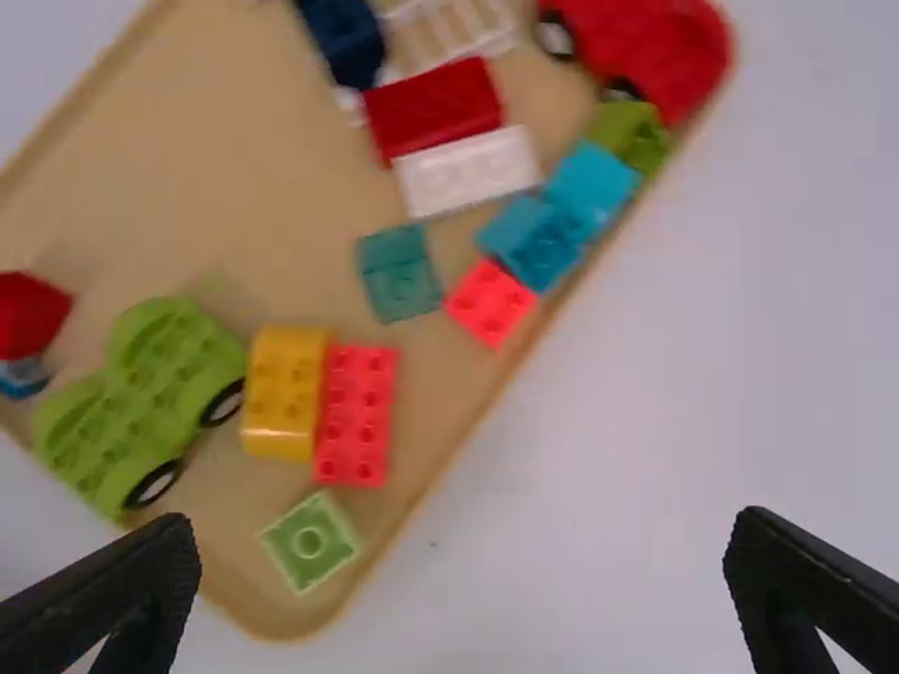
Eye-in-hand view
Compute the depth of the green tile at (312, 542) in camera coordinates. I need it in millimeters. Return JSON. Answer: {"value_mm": 237}
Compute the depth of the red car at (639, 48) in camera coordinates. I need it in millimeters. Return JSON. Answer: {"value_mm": 260}
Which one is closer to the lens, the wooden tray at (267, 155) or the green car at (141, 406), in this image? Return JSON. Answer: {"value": "green car"}
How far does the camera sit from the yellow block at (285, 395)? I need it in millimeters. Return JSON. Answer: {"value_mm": 246}
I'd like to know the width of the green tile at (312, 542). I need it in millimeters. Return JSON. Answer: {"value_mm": 35}
